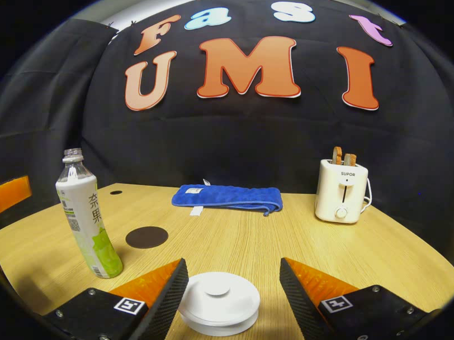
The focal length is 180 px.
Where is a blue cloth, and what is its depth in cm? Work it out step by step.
Pixel: (216, 195)
Edge pixels: (172, 197), (282, 202)
Size in pixels = sqrt((282 - 172)^2 + (202 - 197)^2) = 110 px
Real size: about 34.5 cm
Distance from the camera = focal length * real size / size in pixels = 180 * 34.5 / 110 = 56.5 cm
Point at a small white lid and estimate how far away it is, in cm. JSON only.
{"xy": [221, 297], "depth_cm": 12.1}
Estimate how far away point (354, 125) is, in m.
0.500
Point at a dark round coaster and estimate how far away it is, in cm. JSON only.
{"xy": [146, 237], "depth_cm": 32.2}
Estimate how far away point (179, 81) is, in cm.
57.4
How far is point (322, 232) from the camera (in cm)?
35.6
